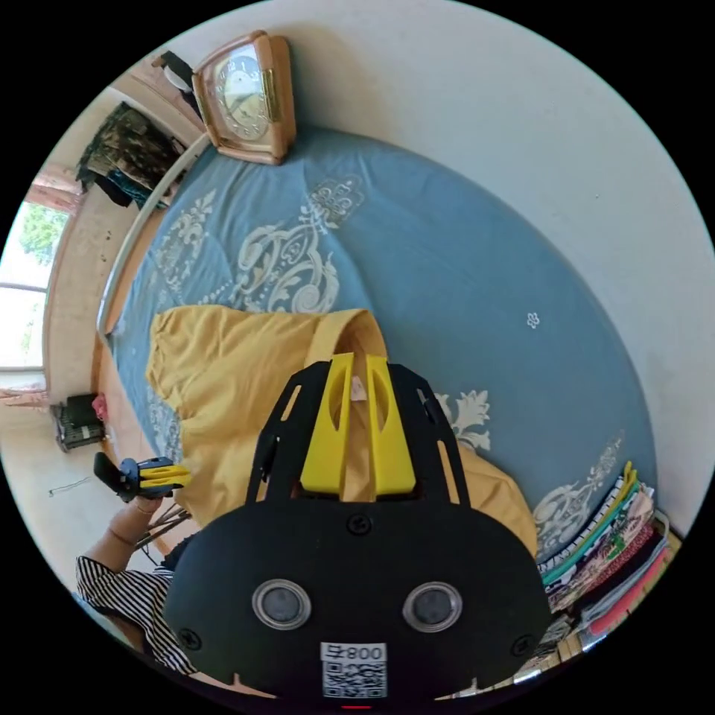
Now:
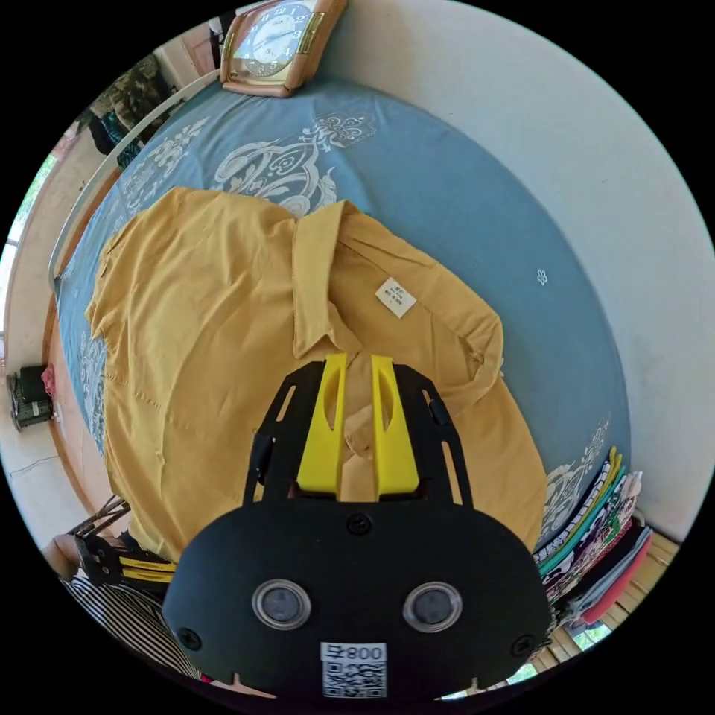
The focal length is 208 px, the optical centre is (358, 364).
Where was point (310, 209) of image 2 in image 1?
[320, 297]
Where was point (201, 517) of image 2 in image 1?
hidden
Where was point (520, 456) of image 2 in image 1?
[514, 482]
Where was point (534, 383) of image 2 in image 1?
[526, 421]
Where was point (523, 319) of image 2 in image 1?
[512, 366]
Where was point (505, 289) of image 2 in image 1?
[493, 342]
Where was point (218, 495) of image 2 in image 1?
hidden
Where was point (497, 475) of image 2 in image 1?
[491, 498]
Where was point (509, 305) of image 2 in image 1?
[498, 357]
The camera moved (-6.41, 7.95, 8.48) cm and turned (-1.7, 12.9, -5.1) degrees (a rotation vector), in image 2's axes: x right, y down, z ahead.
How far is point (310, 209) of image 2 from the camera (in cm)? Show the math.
Match in image 1: (320, 297)
Lens distortion: too large to triangulate
Depth ≈ 23.5 cm
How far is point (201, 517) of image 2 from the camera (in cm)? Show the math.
Match in image 1: hidden, so can't triangulate
Depth ≈ 24.8 cm
